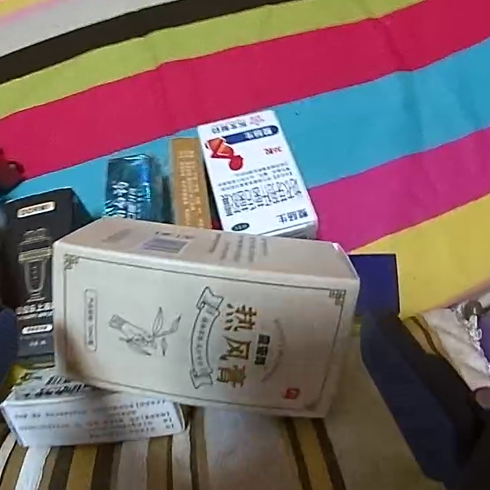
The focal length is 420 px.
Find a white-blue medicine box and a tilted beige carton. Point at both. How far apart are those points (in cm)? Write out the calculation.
White-blue medicine box: at (252, 176), depth ≈ 19.1 cm
Tilted beige carton: at (205, 328), depth ≈ 12.0 cm
Gap across the image ≈ 5.2 cm
Depth gap = 19.1 - 12.0 = 7.1 cm
Total distance = √(gap across the image² + depth gap²) = √(5.2² + 7.1²) = 8.8 cm
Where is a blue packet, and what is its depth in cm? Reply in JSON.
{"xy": [132, 183], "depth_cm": 20.7}
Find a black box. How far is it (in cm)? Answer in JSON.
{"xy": [37, 273], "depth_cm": 17.7}
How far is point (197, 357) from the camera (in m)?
0.121
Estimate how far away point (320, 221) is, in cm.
21.6
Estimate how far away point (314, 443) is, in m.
0.121
